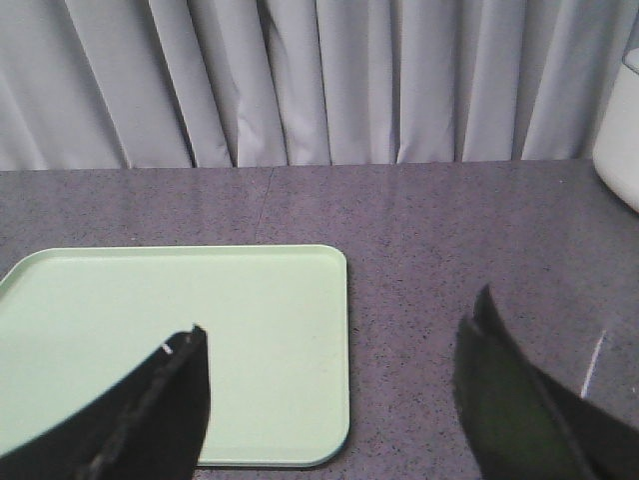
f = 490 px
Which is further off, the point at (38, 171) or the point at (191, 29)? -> The point at (38, 171).
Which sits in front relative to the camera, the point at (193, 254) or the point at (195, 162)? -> The point at (193, 254).
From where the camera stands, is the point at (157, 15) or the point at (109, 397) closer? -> The point at (109, 397).
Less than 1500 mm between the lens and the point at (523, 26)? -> Yes.
